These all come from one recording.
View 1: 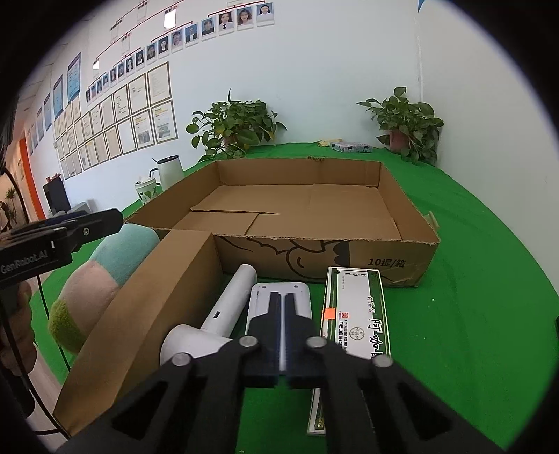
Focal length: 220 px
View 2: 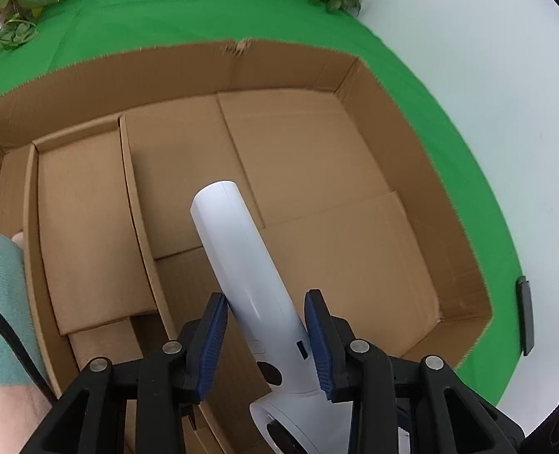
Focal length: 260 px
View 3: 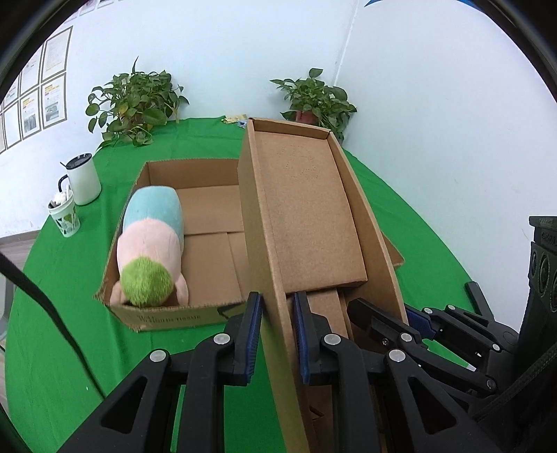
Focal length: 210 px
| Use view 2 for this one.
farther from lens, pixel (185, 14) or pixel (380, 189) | pixel (185, 14) |
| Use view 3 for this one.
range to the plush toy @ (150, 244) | 27.4 centimeters |
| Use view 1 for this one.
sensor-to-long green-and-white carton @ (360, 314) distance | 16.7 centimeters |
